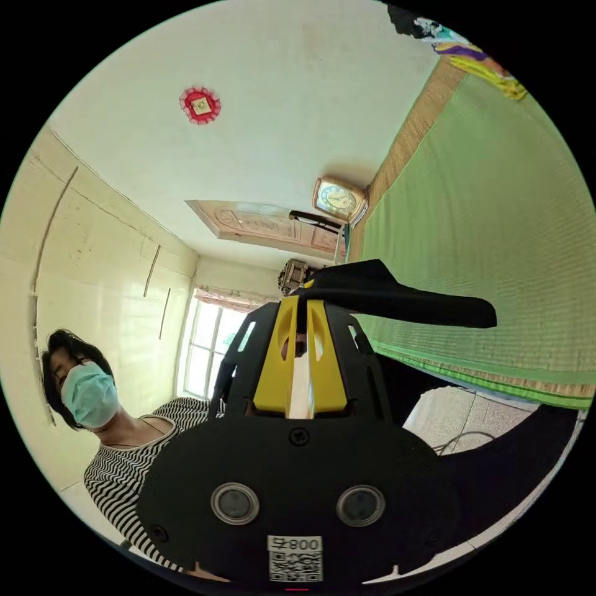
distance from the wall clock located at x=338, y=198 to the spot at pixel x=200, y=397	4573 millimeters
camera-to-wall clock located at x=338, y=198 distance	1128 millimeters
distant one of the spot at pixel x=317, y=180, the spot at pixel x=200, y=397	the spot at pixel x=200, y=397
